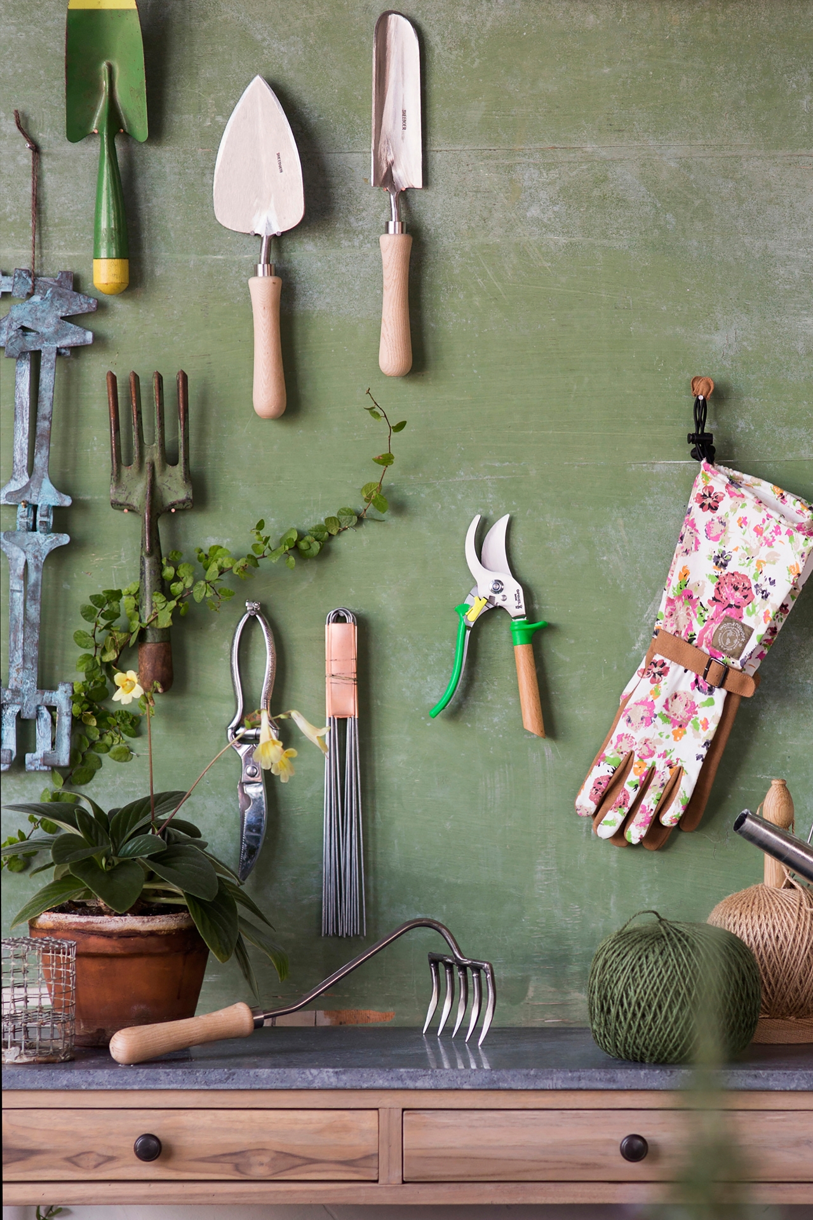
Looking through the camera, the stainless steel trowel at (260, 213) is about 151cm away.
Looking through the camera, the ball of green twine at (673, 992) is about 129cm away.
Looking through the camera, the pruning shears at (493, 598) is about 151cm away.
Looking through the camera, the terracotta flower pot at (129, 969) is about 133cm away.
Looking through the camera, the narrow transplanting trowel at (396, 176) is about 152cm away.
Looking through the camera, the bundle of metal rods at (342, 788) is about 150cm away.
